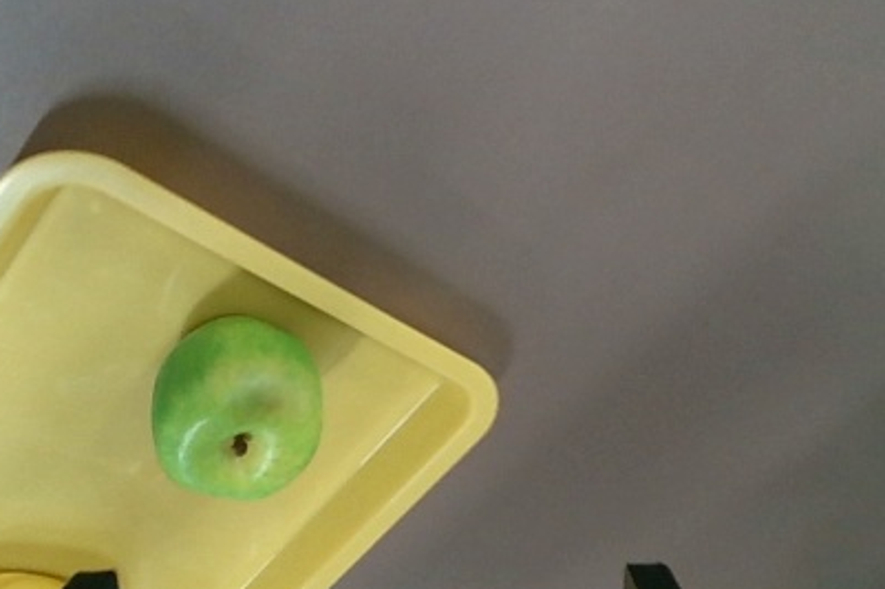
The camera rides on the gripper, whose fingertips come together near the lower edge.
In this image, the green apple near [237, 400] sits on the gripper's left.
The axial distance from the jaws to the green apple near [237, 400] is 0.201 metres.
